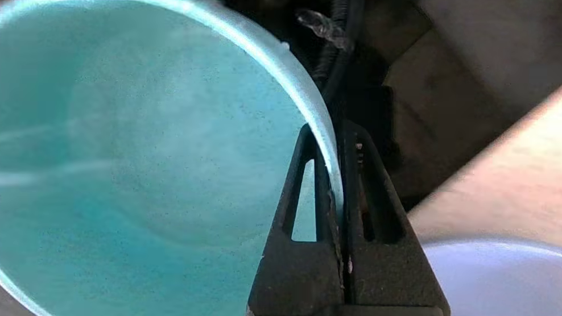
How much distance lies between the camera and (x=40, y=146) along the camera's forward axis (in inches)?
6.51

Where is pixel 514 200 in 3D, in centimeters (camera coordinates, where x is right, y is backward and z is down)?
(10.5, -16.1, 1.9)

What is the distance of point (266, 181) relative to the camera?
0.604ft

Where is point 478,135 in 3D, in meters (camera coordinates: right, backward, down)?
(0.084, -0.153, -0.010)

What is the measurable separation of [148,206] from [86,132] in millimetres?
47

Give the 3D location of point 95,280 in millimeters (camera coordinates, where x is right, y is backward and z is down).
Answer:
(-84, -171, 56)

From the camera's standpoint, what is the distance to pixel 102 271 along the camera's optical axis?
0.572 ft

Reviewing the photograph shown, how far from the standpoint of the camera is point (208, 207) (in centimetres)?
19.3

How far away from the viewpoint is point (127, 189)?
0.191m

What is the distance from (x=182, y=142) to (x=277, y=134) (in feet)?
0.161

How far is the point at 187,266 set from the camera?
0.189 meters

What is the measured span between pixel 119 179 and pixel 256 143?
7.3cm

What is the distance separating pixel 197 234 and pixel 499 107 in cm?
15.5

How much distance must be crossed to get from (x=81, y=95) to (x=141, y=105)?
26 millimetres

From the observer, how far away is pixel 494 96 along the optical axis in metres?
0.148

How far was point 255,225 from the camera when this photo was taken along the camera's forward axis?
19.1 centimetres

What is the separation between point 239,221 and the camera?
0.192 meters

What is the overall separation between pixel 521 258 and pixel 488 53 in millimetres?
103
